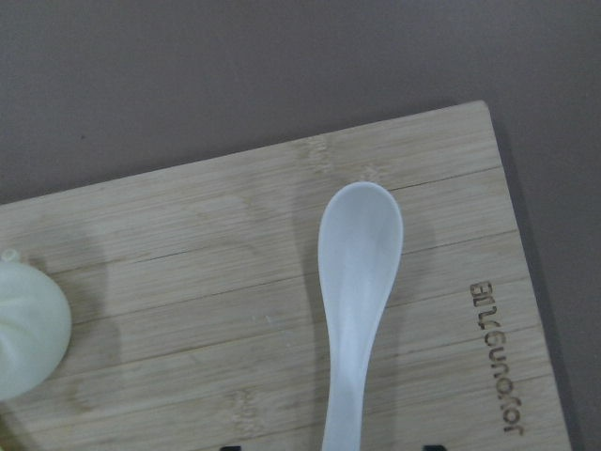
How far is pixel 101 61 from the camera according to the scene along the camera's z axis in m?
0.227

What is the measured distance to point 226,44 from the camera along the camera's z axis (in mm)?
227

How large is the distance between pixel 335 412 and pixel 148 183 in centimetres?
13.4

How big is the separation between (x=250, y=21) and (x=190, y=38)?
0.107ft

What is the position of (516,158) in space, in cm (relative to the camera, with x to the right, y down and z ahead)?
(10.9, -3.5, 22.1)

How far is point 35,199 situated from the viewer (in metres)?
0.209

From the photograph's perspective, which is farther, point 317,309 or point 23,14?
point 23,14

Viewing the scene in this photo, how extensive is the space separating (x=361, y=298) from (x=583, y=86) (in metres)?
0.160

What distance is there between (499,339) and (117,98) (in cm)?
22.2

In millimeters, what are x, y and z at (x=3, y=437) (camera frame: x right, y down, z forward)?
(-138, 97, 201)

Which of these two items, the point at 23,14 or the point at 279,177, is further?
the point at 23,14

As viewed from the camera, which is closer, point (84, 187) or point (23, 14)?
point (84, 187)

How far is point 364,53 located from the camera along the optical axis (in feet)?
0.739

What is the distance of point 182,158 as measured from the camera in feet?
0.731

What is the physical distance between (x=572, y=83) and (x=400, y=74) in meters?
0.088

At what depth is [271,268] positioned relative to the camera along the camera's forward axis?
20.6cm

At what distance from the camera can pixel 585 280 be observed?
21.6 cm

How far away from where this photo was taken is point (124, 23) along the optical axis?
228 millimetres

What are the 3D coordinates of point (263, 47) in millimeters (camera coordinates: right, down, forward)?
(-19, -94, 226)

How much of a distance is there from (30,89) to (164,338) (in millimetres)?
147

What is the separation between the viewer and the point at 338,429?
0.184 metres
